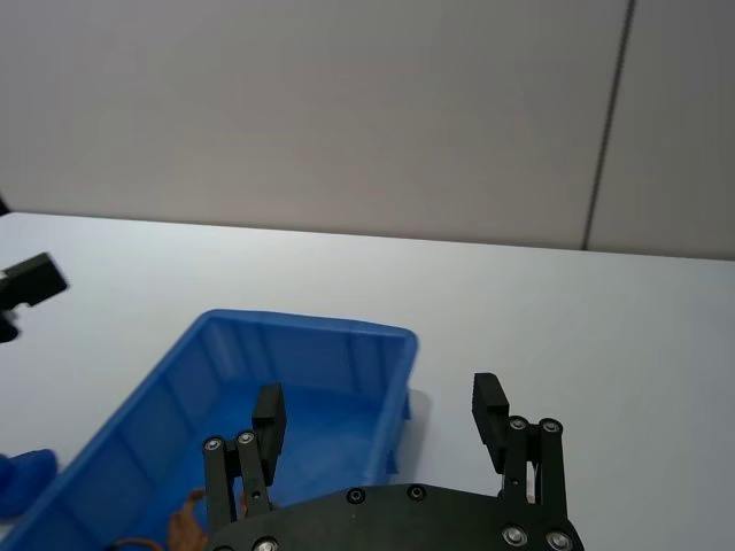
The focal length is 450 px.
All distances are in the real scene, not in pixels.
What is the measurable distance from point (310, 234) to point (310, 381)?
0.274 metres

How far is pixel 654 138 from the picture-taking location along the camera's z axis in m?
0.431

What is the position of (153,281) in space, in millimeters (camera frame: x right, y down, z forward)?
(-257, 7, 545)

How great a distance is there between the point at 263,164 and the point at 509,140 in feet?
1.014

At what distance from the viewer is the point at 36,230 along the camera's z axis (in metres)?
0.693

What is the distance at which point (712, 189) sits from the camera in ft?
1.442

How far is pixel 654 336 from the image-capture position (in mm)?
390

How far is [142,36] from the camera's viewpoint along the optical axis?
0.537 metres

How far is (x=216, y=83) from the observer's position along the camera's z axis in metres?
0.550

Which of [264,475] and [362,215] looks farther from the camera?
[362,215]

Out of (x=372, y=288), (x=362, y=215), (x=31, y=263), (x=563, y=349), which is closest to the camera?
(x=31, y=263)

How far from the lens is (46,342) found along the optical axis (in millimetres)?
471

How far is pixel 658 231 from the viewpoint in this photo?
0.479 metres

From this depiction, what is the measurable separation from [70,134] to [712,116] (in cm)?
79.9

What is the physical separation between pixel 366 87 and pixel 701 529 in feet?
1.537

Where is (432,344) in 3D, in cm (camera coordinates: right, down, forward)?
(6.1, 6.3, 41.3)

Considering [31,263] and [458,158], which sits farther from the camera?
[458,158]

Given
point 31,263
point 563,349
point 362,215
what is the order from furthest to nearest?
point 362,215 > point 563,349 > point 31,263

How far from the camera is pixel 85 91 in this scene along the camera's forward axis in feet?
2.007

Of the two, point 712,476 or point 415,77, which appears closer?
point 712,476

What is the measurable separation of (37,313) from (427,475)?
47.4cm

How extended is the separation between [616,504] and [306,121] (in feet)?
1.567

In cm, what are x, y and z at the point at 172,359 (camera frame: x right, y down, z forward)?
(-14.0, 6.1, 32.6)
